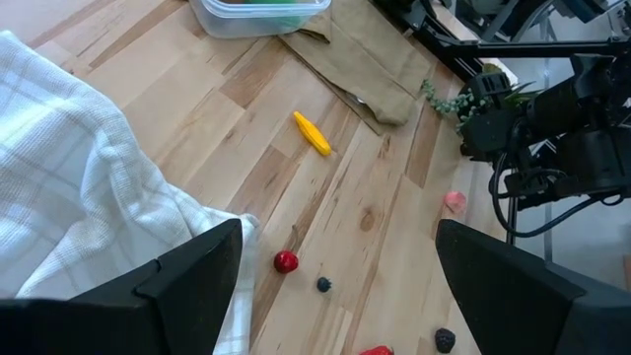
Q: how far is the red berry near 286,259 away from the gripper tips
A. 21.4 centimeters B. 11.3 centimeters C. 5.9 centimeters
A: A
